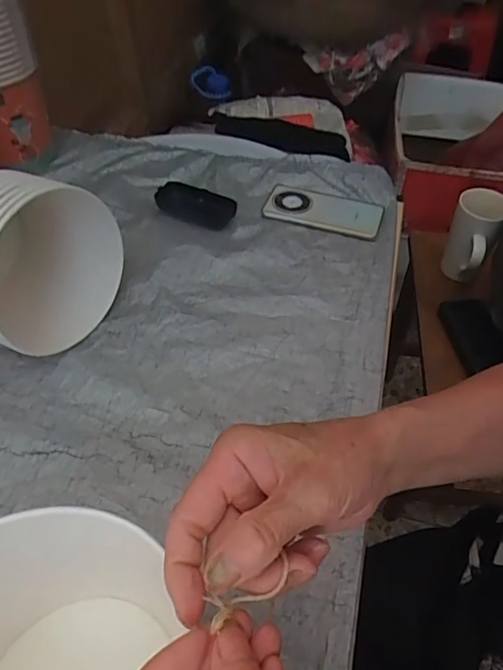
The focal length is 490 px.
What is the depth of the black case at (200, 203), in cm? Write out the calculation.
Edges: (155, 193), (234, 217)
Real size parallel to the image plane ~ 11.4 cm
Size in the image = sqrt((234 - 155)**2 + (217 - 193)**2) = 83 px
Depth = focal length * real size / size in the image = 490 * 11.4 / 83 = 67.3 cm
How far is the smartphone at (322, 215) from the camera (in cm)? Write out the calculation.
Edges: (267, 198), (380, 224)
Real size parallel to the image plane ~ 16.4 cm
Size in the image = sqrt((380 - 267)**2 + (224 - 198)**2) = 116 px
Depth = focal length * real size / size in the image = 490 * 16.4 / 116 = 69.3 cm
